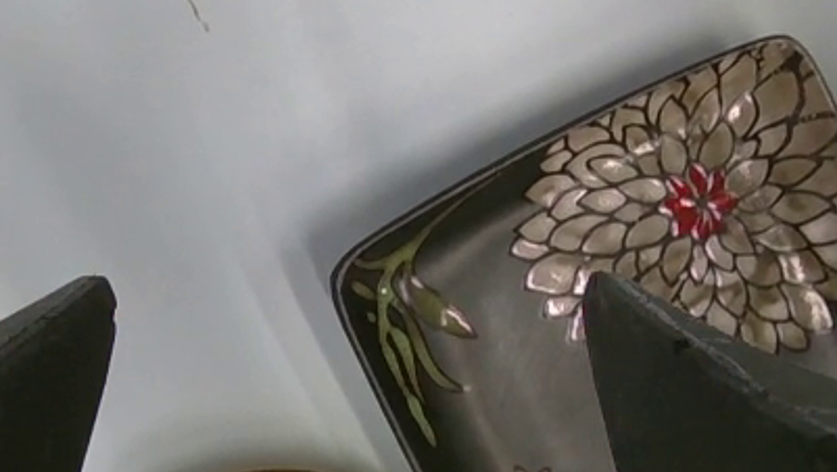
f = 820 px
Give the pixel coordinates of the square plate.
(683, 214)

